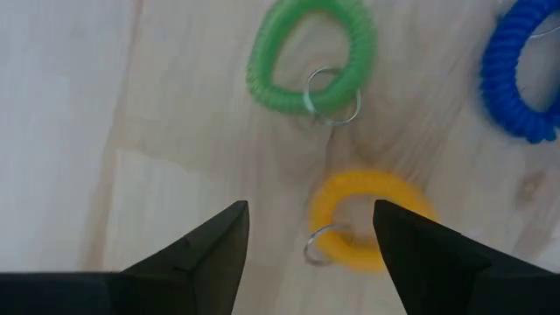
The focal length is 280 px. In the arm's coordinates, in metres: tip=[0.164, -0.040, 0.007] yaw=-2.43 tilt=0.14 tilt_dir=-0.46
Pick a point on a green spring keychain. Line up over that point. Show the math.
Green spring keychain: at (284, 101)
Where the gripper would land: (306, 190)
Error right in the image ≈ -0.011 m
Error up in the image ≈ 0.041 m
Image right, in the arm's axes = (cos(yaw), sin(yaw)) = (cos(-2.43), sin(-2.43)) = (-0.757, -0.653)
Image up, in the arm's axes = (-sin(yaw), cos(yaw)) = (0.653, -0.757)
Move = error right × image right + error up × image up = -0.011 × (-0.757, -0.653) + 0.041 × (0.653, -0.757) = (0.035, -0.024) m
New position = tip + move = (0.164, -0.040) + (0.035, -0.024) = (0.199, -0.064) m
Length of the move = √(0.035² + (-0.024)²) = 0.042 m
Lined up before the move (within 0.02 m)? 0.042 ≥ 0.02, so no
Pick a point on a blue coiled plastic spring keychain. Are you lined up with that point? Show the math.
Blue coiled plastic spring keychain: at (529, 123)
Where the gripper would land: (306, 190)
Error right in the image ≈ 0.085 m
Error up in the image ≈ 0.033 m
Image right, in the arm's axes = (cos(yaw), sin(yaw)) = (cos(-2.43), sin(-2.43)) = (-0.757, -0.653)
Image up, in the arm's axes = (-sin(yaw), cos(yaw)) = (0.653, -0.757)
Move = error right × image right + error up × image up = 0.085 × (-0.757, -0.653) + 0.033 × (0.653, -0.757) = (-0.043, -0.080) m
New position = tip + move = (0.164, -0.040) + (-0.043, -0.080) = (0.121, -0.120) m
Length of the move = √((-0.043)² + (-0.080)²) = 0.091 m
Lined up (within 0.02 m)? 0.091 ≥ 0.02, so no
